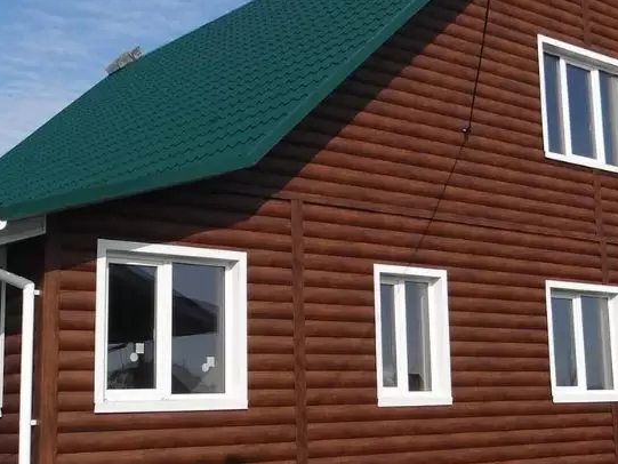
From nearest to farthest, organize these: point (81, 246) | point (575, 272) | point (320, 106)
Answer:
point (81, 246) → point (320, 106) → point (575, 272)

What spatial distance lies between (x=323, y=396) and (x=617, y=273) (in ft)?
14.7

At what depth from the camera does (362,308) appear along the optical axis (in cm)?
917

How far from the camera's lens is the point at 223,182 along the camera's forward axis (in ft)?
27.5

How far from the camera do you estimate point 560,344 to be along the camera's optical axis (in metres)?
10.9

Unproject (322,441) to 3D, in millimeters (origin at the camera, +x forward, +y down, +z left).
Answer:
(8679, 1737, -116)

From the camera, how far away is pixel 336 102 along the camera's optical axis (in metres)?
9.28

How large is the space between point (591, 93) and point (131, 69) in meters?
6.66

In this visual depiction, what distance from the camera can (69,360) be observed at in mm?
7479

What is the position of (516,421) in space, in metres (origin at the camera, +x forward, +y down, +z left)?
(10.15, 1.85, -2.03)

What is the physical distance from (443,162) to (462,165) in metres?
0.27

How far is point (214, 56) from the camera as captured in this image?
11859mm

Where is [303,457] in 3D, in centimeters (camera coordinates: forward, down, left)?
(851, 183, 4)

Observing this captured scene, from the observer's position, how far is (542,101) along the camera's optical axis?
11.2 m

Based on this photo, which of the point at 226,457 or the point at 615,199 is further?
the point at 615,199

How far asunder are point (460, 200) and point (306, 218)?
77.2 inches

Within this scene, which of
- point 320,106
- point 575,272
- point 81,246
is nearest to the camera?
point 81,246

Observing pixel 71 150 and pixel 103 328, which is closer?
pixel 103 328

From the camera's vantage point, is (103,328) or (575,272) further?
(575,272)

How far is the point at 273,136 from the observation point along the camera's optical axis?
7.90 m

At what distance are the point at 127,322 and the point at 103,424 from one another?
0.79 metres

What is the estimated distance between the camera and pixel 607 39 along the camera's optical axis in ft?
40.2

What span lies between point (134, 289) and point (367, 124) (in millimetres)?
2798
